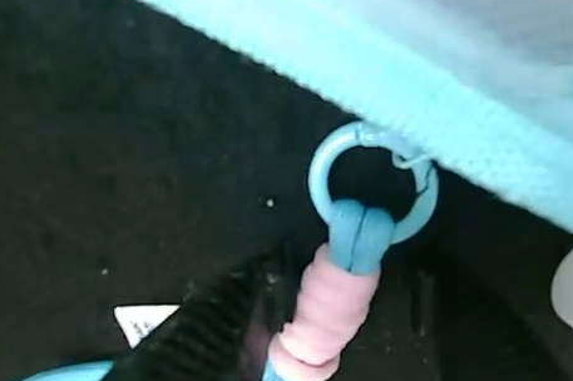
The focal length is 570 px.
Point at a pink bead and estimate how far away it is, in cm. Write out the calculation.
Pixel: (335, 297)
Endpoints: (296, 307), (353, 336)
Apparent size = √((353 − 296)² + (336 − 307)²) = 64 px
Physical size ≈ 1.4 cm
Distance from the camera = focal length × physical size ÷ apparent size = 570 × 1.4 ÷ 64 = 12.5 cm
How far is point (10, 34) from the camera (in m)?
0.111
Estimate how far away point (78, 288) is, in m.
0.148
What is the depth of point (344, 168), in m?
0.120
